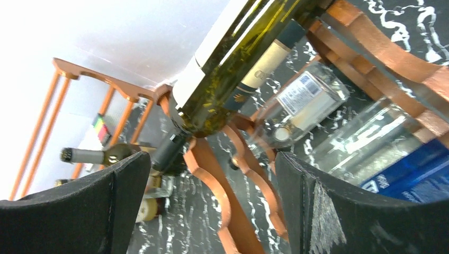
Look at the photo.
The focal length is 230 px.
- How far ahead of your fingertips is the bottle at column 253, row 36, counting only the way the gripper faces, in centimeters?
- 10.3 centimeters
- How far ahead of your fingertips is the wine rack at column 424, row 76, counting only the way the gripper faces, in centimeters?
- 4.1 centimeters
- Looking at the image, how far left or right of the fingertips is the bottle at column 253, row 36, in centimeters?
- right by 3.3 centimeters
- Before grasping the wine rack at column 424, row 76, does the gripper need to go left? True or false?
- false
